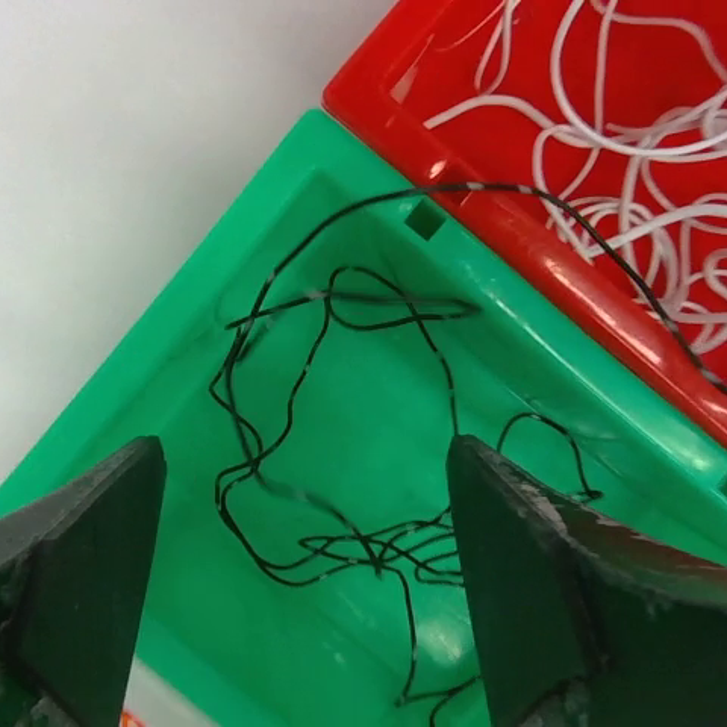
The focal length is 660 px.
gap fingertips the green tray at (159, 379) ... 38 mm.
